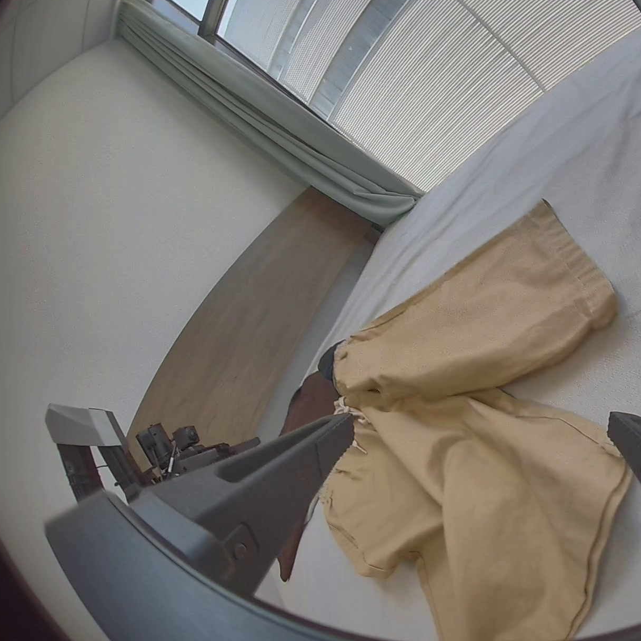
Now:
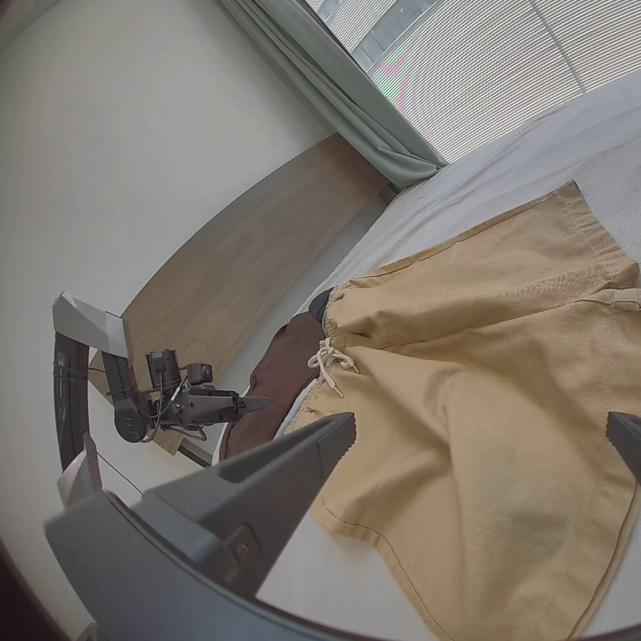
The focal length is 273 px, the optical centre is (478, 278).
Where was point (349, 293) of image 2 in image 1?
[352, 350]
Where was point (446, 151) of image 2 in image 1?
[419, 181]
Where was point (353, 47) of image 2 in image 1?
[310, 95]
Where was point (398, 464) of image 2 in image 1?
[428, 516]
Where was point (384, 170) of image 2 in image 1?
[364, 212]
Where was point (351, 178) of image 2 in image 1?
[334, 227]
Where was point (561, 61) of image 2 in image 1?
[514, 64]
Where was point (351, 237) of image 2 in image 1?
[345, 284]
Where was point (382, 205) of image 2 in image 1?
[369, 247]
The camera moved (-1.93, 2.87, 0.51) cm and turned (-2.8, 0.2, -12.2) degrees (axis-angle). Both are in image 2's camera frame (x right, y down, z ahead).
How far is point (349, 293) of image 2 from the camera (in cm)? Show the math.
Match in image 1: (352, 350)
Lens distortion: too large to triangulate
Estimated depth ≈ 43.8 cm
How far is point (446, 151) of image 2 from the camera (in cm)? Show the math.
Match in image 1: (419, 181)
Lens distortion: too large to triangulate
Estimated depth ≈ 128.5 cm
